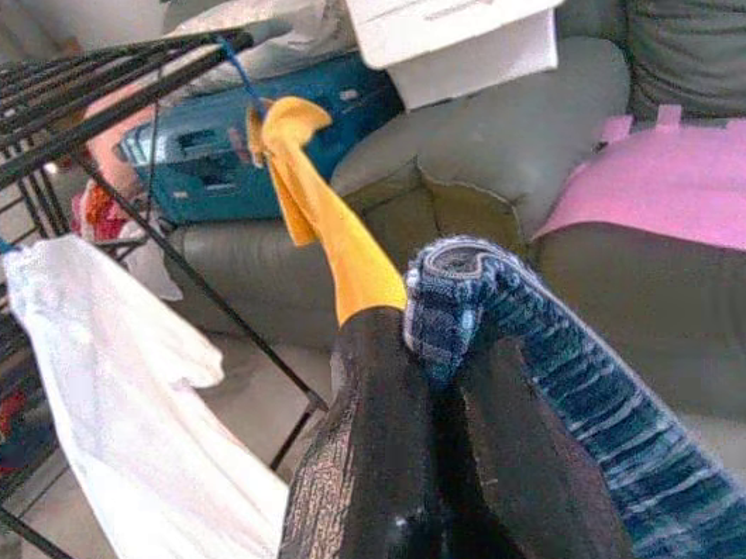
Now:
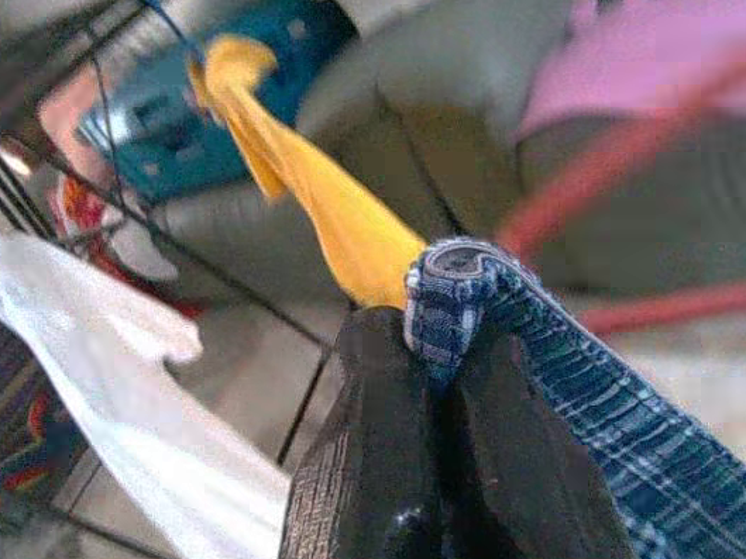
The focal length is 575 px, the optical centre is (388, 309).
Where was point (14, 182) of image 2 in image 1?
[45, 181]
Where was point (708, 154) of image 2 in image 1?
[718, 286]
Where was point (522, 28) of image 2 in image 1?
[559, 137]
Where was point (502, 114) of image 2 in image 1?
[530, 209]
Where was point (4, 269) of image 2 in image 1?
[41, 273]
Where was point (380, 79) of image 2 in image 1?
[419, 156]
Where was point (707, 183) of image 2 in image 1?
[712, 312]
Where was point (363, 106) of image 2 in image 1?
[398, 177]
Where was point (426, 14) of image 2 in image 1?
[473, 107]
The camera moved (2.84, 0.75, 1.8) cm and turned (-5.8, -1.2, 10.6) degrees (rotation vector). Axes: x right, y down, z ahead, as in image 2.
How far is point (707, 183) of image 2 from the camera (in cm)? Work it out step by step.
Match in image 1: (712, 312)
Lens distortion: small
Without the rotation = (712, 312) rotated by (5.8, 1.2, -10.6) degrees = (721, 191)
Parallax in x = 721 − 707 = 14 px
Pixels from centre = 721 − 388 = 333 px
Depth = (focal length × move right − pixels from centre × move ahead) / parallax = (575 × 2.84 − 333 × 1.8) / 14 = (1633 − 599.4) / 14 = 1033.6 / 14 = 73.8 cm
